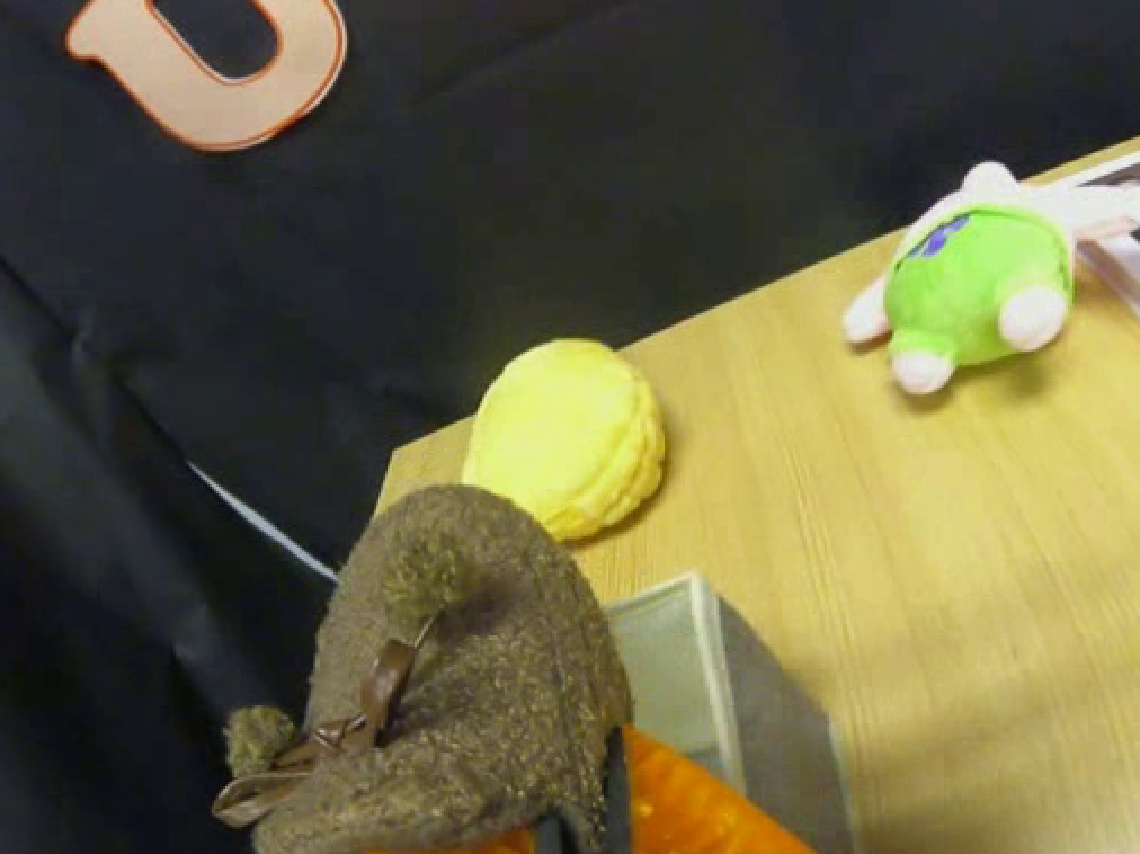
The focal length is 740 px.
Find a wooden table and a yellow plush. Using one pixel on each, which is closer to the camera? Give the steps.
Wooden table: pixel (1062, 672), depth ≈ 28.4 cm
Yellow plush: pixel (566, 436), depth ≈ 48.3 cm
Comparison: 28.4 < 48.3
Closer to the camera: wooden table
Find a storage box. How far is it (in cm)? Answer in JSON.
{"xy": [744, 704], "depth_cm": 20.9}
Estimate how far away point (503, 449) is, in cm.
49.6
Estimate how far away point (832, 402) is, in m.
0.497
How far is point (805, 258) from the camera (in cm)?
70.0
